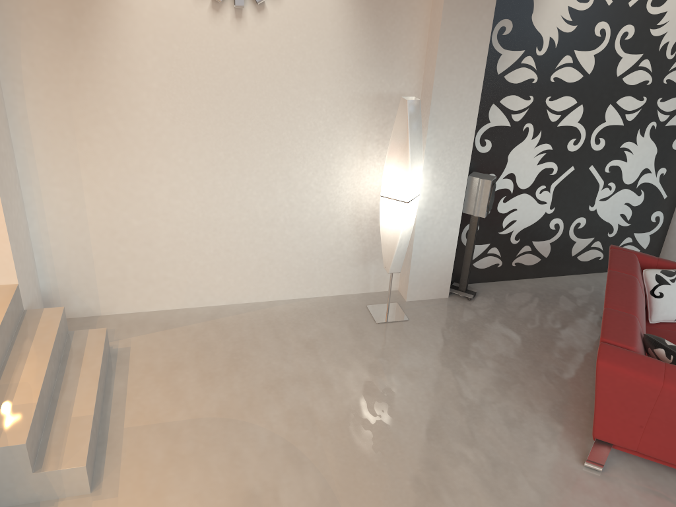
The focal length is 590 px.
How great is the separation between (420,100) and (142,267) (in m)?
2.51

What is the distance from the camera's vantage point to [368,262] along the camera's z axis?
5055 mm

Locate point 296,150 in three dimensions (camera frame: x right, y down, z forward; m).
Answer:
(-0.31, -0.78, 4.45)

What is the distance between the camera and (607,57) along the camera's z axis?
4775mm

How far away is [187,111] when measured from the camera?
411cm

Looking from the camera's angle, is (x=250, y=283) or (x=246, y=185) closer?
(x=246, y=185)

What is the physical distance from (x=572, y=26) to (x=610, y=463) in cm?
322

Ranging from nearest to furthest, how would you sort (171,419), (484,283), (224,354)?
(171,419) < (224,354) < (484,283)

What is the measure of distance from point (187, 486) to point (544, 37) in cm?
406

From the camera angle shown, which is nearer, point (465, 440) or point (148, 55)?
point (465, 440)

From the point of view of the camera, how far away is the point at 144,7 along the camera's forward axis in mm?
3762

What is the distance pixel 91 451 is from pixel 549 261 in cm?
424

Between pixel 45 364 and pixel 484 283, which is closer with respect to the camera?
pixel 45 364

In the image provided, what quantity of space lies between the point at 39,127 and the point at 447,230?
314cm

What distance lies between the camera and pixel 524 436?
368 cm

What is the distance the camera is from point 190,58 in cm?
397

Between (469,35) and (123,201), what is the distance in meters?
2.78

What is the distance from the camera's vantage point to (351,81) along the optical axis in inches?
170

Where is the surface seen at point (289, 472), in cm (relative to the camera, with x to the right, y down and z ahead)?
(-27, 124, 331)

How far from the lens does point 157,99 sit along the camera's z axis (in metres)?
4.03

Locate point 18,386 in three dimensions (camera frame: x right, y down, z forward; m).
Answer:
(-1.77, 0.74, 3.24)

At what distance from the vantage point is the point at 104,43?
3795 millimetres

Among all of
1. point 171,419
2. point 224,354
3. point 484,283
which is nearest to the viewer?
point 171,419
